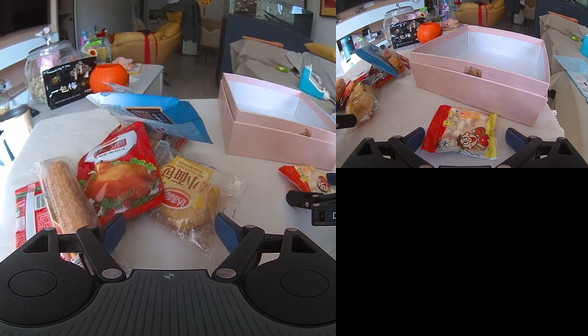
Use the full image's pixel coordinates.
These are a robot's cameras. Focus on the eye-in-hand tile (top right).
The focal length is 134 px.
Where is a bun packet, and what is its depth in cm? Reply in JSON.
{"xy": [463, 132], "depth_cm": 12.6}
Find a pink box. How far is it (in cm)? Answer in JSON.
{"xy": [481, 91], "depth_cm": 16.2}
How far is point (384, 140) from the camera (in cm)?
14.1
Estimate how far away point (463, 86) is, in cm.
17.1
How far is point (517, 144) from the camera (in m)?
0.101
